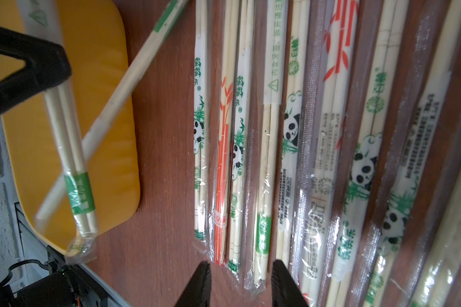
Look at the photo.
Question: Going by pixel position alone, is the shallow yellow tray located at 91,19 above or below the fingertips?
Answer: above

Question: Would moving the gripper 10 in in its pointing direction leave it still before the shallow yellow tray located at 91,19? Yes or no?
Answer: no

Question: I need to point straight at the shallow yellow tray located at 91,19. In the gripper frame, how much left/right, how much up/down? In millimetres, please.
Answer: 122 left, then 113 up

